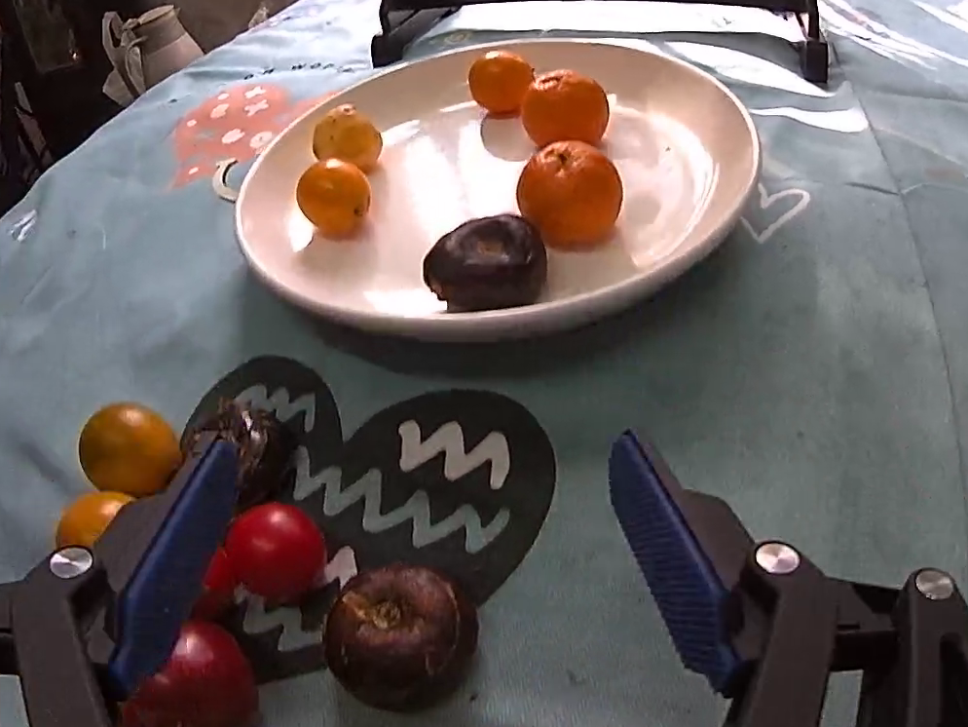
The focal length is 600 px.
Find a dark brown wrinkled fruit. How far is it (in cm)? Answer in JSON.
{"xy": [399, 638], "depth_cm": 13.3}
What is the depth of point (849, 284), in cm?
19.7
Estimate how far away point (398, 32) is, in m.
0.48
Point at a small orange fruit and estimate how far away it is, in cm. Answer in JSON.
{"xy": [568, 190], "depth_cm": 23.1}
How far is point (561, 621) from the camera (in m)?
0.14
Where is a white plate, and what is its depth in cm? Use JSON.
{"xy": [681, 141], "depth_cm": 28.6}
